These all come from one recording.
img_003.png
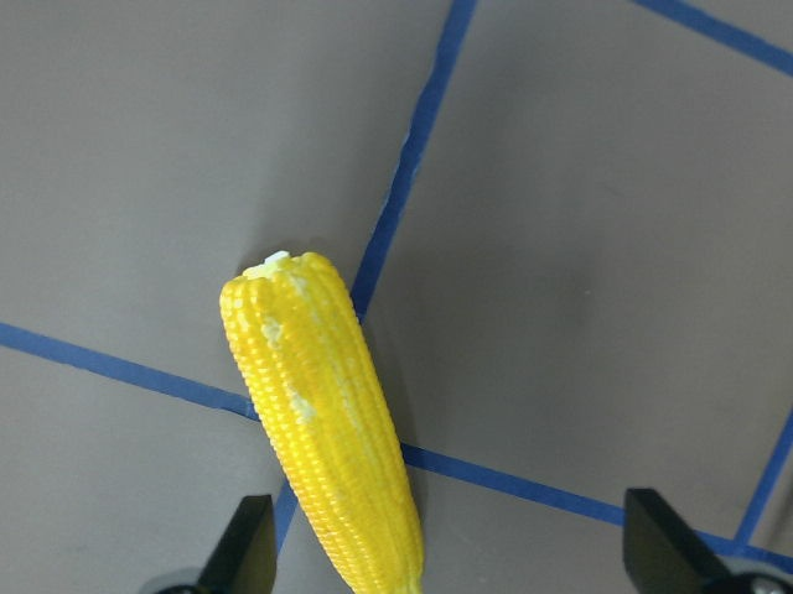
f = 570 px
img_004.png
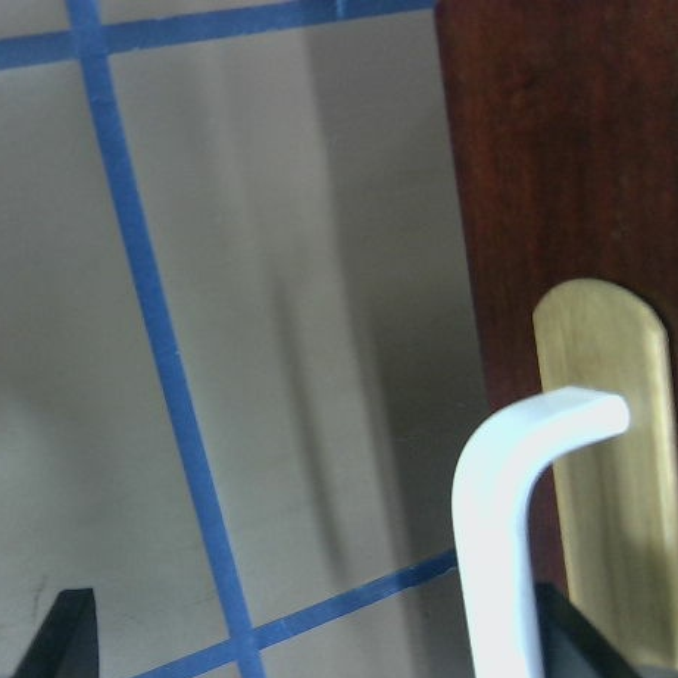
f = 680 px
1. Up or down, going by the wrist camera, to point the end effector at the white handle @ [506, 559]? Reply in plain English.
Judging by the wrist camera, the tool tip reaches alignment with the white handle @ [506, 559] by moving up.
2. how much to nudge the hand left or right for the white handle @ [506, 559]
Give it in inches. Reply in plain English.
The side offset from the fingertips to the white handle @ [506, 559] works out to 1.5 inches to the right.
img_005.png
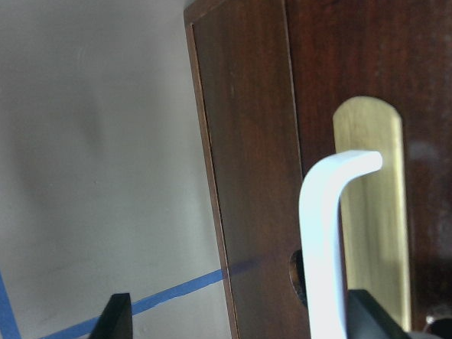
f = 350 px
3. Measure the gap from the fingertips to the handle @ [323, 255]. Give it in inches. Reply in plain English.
The separation between the fingertips and the handle @ [323, 255] measures 2.0 inches.
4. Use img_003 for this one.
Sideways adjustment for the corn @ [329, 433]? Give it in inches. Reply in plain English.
Lining my fingers up with the corn @ [329, 433] takes a sideways move of 1.7 inches to the left.
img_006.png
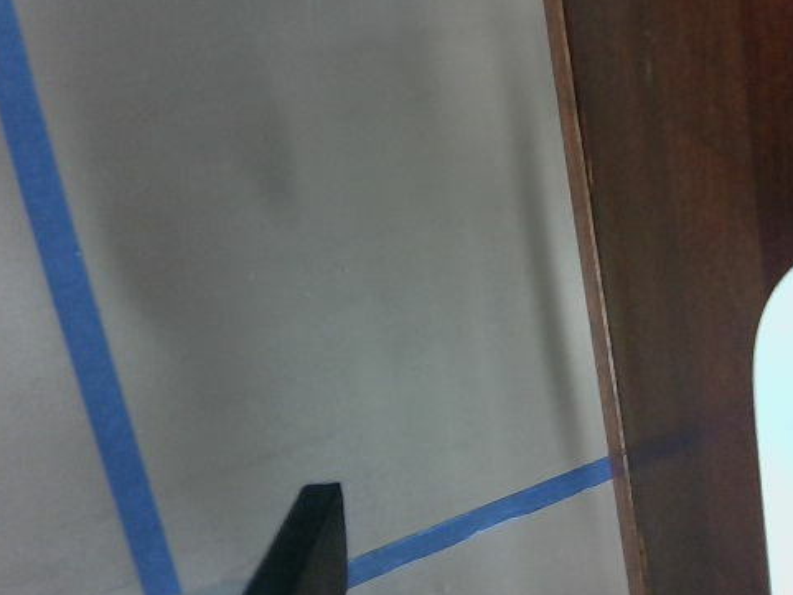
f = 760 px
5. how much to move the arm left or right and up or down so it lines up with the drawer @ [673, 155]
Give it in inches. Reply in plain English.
Depth aside, aligning with the drawer @ [673, 155] needs a move of 1.3 inches to the right and 2.7 inches up.
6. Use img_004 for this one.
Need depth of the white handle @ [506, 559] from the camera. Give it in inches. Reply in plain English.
From where the picture was taken, the white handle @ [506, 559] is about 5.1 inches away.
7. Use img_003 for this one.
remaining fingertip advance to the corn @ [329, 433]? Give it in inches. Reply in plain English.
Along where the gripper points, the separation between its tips and the corn @ [329, 433] is 3.1 inches.
